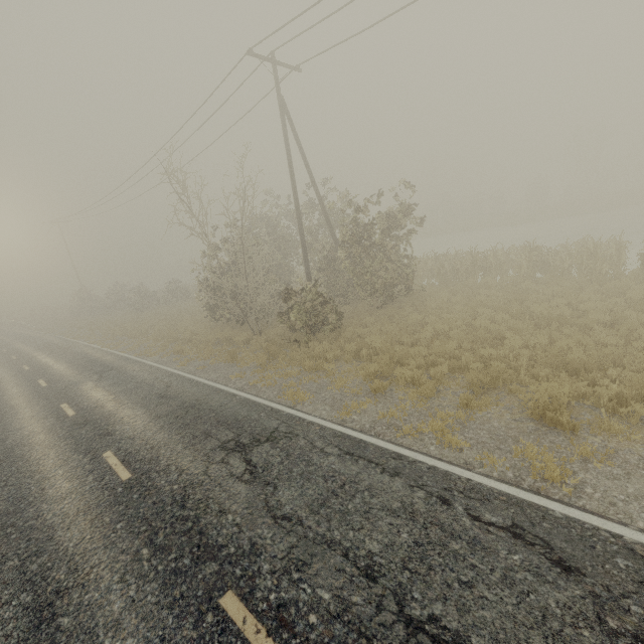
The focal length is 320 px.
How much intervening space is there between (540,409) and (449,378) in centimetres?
256

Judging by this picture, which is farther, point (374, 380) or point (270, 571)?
point (374, 380)

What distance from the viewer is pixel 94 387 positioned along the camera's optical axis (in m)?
13.3

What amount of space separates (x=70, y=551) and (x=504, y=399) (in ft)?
29.4

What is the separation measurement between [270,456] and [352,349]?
5634 millimetres

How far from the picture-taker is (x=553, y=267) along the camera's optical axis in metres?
16.4

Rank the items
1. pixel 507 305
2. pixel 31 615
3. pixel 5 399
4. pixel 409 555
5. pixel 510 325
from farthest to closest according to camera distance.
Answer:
pixel 5 399, pixel 507 305, pixel 510 325, pixel 31 615, pixel 409 555

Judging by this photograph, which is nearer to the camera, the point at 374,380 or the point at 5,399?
the point at 374,380

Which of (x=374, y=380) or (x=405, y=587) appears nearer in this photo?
(x=405, y=587)

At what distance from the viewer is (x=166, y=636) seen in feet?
12.9

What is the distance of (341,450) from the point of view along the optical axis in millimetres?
6625

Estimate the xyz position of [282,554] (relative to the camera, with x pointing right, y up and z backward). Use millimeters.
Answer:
(-571, -3346, -4625)

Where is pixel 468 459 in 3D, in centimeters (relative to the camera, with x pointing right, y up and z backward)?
(270, -253, -593)

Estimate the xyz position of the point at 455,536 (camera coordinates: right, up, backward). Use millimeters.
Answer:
(1828, -2945, -4414)

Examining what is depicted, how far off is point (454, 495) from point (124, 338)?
24272 millimetres

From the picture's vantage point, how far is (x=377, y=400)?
8438mm

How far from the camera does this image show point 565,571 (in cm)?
378

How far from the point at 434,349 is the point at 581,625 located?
7.03 m

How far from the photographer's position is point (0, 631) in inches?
175

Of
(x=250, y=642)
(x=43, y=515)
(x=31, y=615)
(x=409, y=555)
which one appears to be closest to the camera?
(x=250, y=642)

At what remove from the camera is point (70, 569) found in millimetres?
5145
